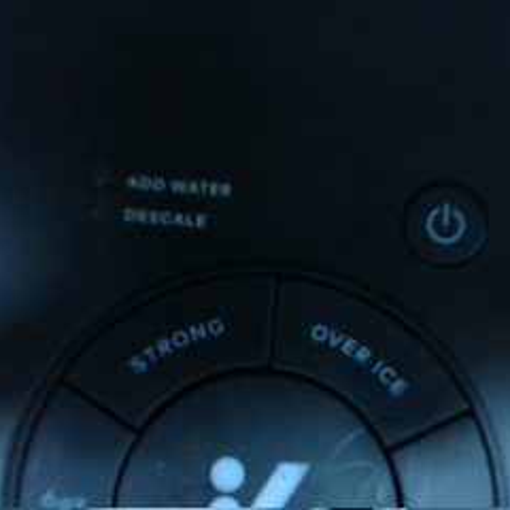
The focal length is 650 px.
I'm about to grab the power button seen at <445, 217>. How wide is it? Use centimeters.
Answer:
1.1 centimeters
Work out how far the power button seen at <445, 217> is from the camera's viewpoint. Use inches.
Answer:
3.7 inches
